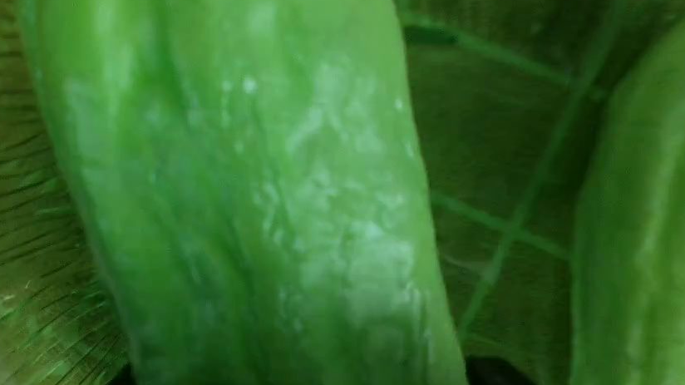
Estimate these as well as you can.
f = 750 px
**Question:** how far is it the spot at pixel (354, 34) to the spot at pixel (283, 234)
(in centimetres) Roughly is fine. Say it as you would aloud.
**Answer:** two centimetres

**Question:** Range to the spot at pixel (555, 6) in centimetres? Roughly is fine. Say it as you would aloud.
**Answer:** nineteen centimetres

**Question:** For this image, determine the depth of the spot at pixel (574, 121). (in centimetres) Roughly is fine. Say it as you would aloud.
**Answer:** twenty centimetres

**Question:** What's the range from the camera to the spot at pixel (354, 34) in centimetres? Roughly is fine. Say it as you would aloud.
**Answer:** eight centimetres

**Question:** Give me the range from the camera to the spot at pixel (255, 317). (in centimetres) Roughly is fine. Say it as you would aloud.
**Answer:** eight centimetres

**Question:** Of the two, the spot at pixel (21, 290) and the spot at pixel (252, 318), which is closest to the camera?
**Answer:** the spot at pixel (252, 318)

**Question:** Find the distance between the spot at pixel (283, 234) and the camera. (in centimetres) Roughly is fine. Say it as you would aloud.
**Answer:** eight centimetres

